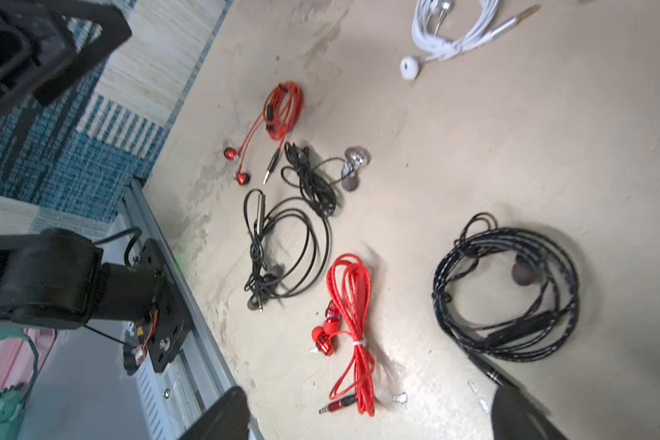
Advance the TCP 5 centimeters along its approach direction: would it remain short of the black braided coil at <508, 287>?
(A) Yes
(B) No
A
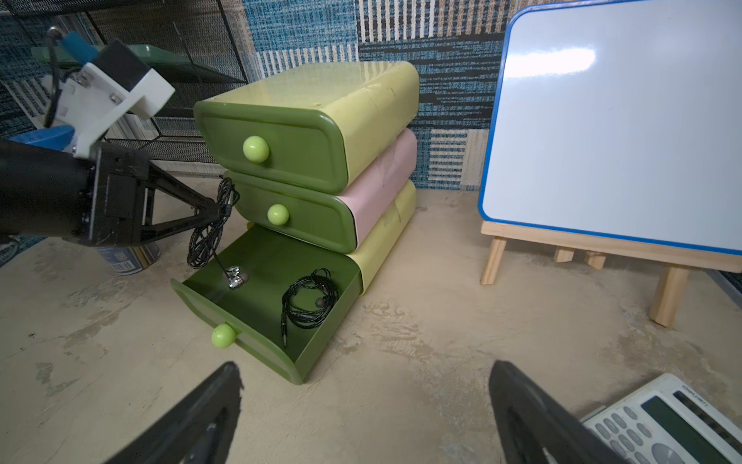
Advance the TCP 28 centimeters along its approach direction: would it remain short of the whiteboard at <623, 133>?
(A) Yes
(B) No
B
